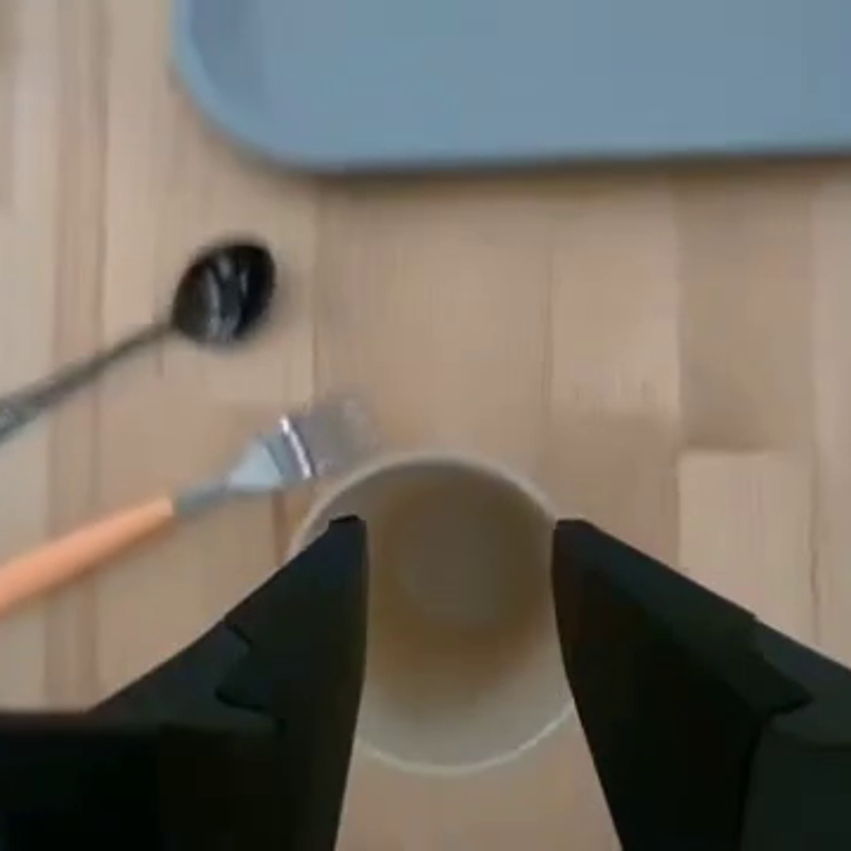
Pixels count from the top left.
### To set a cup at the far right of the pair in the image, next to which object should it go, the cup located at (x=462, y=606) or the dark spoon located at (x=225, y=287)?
the cup

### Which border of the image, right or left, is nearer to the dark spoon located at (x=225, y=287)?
left

